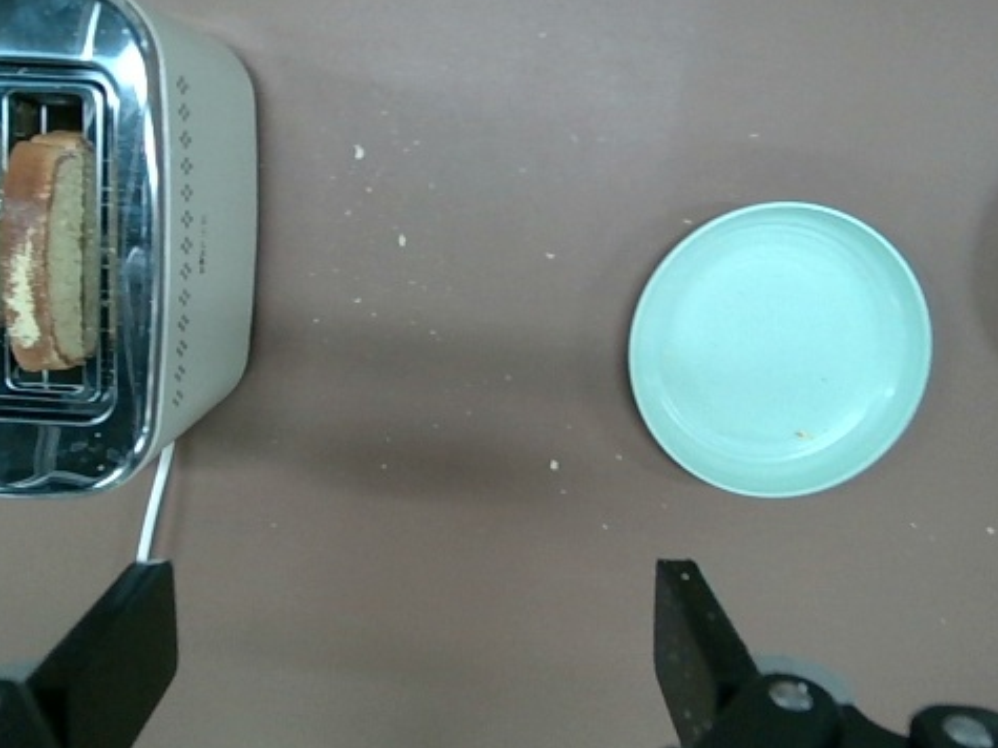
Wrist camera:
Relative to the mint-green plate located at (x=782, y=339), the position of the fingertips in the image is lower.
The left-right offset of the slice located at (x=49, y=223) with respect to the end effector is 0.161 m to the left.
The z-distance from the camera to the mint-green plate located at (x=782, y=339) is 0.546 m.
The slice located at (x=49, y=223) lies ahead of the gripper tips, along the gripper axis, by 0.172 m.
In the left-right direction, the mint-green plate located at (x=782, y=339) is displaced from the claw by 0.220 m to the right.
